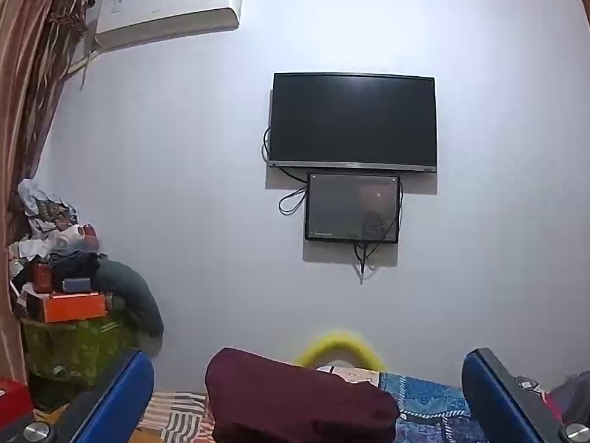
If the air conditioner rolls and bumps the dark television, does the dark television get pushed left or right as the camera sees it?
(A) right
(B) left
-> A
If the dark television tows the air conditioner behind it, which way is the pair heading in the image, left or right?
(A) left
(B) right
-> B
